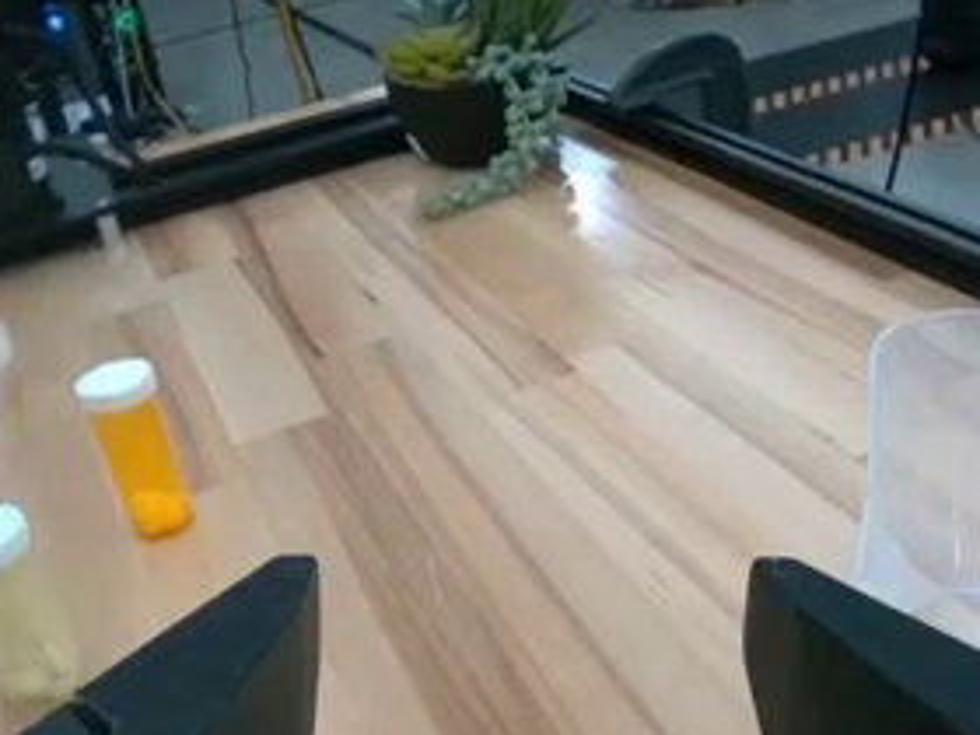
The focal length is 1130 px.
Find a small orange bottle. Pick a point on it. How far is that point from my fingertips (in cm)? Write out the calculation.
Where the fingertips would meet: pixel (548, 600), depth ~ 10.9 cm
Small orange bottle: pixel (117, 393), depth ~ 37.4 cm
Ahead = object depth - fingertip depth = 37.4 - 10.9 = 26.5 cm
Right of the fingertips ~ -11.7 cm
Down from the fingertips ~ -2.3 cm
Straight-line distance = sqrt(ahead**2 + right**2 + down**2) = sqrt(26.5**2 + (-11.7)**2 + (-2.3)**2) = 29.1 cm
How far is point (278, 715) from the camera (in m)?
0.085
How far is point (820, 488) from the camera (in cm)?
36.2
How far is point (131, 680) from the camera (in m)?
0.076
